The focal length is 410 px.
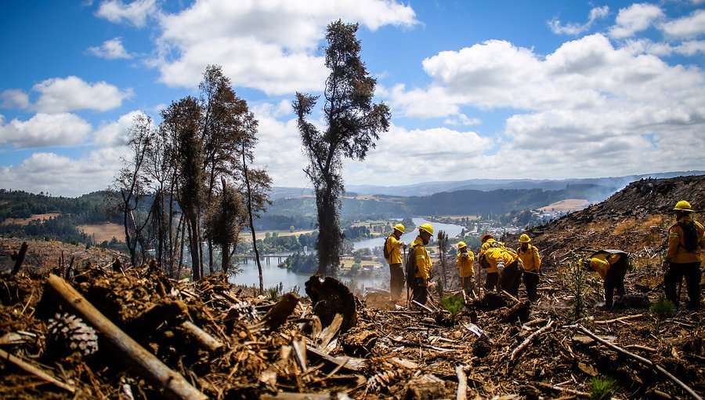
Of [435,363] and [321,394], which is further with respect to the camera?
[435,363]

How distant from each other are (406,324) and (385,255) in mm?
3995

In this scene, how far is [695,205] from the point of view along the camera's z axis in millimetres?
18797

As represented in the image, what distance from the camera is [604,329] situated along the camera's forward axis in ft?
19.9

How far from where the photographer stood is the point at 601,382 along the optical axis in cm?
391

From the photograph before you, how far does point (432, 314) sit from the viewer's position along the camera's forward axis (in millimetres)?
6949

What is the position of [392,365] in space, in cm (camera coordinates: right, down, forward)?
(40, 167, 415)

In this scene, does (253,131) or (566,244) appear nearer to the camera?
(566,244)

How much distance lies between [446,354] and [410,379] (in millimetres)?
1080

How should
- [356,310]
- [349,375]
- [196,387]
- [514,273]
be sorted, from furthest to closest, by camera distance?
[514,273]
[356,310]
[349,375]
[196,387]

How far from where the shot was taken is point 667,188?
898 inches

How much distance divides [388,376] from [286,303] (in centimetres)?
125

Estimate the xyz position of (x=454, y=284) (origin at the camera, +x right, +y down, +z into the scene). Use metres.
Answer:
(4.94, 4.07, 19.83)

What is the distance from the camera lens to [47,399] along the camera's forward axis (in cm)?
254

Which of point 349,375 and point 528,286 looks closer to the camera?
point 349,375

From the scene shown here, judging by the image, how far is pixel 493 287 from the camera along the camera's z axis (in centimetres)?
1037

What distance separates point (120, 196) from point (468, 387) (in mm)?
32450

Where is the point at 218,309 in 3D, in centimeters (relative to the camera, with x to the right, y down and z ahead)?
(-145, 119, 446)

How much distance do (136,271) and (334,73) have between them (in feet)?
68.0

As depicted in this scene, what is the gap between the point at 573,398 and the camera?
3883mm

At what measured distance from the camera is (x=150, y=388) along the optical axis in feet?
9.71

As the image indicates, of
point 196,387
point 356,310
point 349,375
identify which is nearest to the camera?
point 196,387

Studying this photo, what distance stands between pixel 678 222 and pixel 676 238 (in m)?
0.34
